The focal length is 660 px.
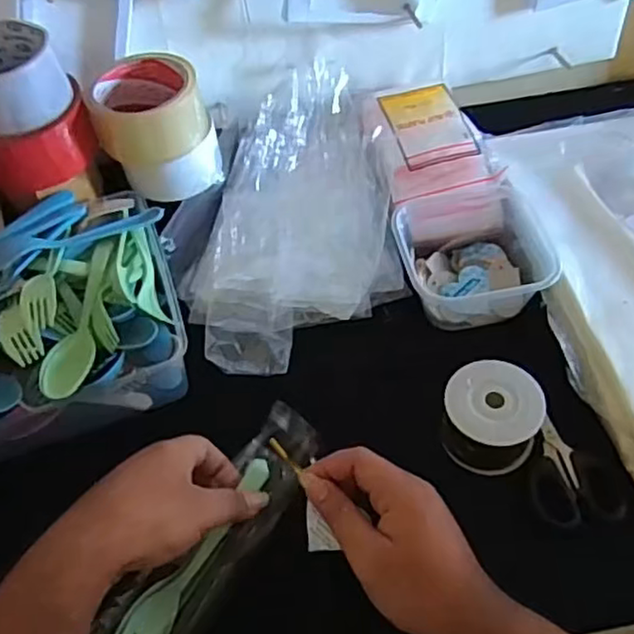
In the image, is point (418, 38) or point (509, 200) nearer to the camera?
point (509, 200)

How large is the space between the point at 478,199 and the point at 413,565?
1.157ft

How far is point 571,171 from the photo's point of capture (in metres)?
0.604

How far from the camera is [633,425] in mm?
454

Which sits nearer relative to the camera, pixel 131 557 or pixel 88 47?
pixel 131 557

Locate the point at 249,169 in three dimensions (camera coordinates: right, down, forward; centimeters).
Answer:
(-6.4, -14.0, 62.6)

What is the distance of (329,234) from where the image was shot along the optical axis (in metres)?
0.586

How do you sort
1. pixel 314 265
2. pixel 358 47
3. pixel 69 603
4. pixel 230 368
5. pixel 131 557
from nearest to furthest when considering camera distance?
pixel 69 603 < pixel 131 557 < pixel 230 368 < pixel 314 265 < pixel 358 47

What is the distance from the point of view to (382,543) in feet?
1.255

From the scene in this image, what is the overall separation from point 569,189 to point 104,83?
0.417 metres

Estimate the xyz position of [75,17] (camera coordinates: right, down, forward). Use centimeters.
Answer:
(-21.1, -26.0, 57.5)

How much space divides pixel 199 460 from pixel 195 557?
6.3 centimetres

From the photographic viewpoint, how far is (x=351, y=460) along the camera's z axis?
0.416m

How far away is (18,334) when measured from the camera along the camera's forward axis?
18.52 inches

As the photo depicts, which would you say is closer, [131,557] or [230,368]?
[131,557]

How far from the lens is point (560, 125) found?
66.3 cm

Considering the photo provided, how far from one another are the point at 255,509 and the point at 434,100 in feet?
1.381

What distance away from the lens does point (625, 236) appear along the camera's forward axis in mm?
558

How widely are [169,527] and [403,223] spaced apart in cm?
30.8

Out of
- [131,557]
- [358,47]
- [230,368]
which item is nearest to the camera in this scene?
[131,557]

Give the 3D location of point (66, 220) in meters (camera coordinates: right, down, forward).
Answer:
(-0.214, -0.083, 0.565)

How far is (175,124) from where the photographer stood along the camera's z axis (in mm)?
560

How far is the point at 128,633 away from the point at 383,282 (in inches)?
12.73
